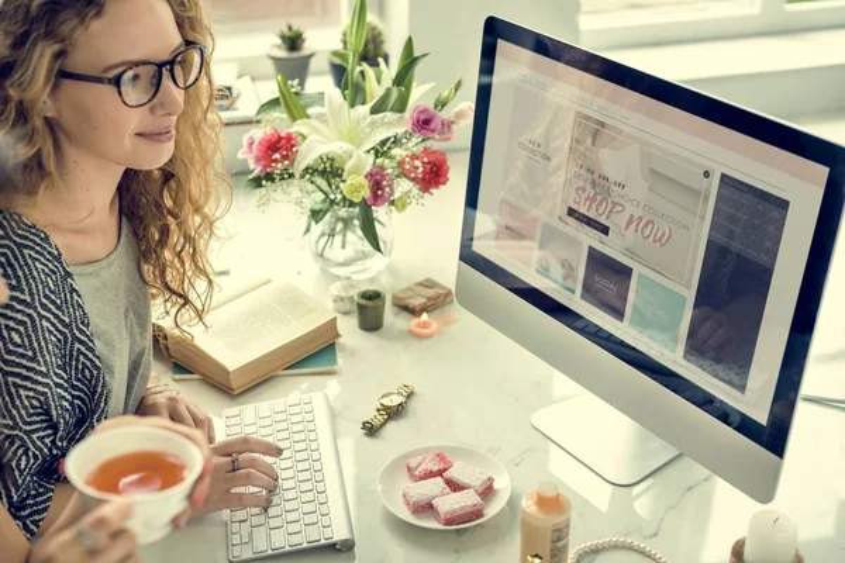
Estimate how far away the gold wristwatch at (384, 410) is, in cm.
147.9
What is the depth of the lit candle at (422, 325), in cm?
167.5
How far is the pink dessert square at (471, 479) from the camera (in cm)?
131.6
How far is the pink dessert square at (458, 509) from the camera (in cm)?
127.1
